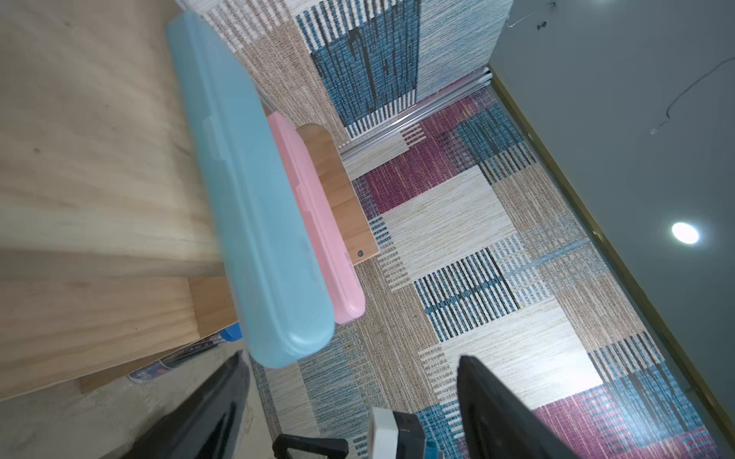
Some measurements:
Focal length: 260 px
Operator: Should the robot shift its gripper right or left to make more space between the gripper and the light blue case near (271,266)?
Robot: right
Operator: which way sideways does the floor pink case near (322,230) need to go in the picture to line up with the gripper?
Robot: right
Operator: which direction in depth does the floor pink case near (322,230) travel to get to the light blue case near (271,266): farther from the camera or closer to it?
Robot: closer
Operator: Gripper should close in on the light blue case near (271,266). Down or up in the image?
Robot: up
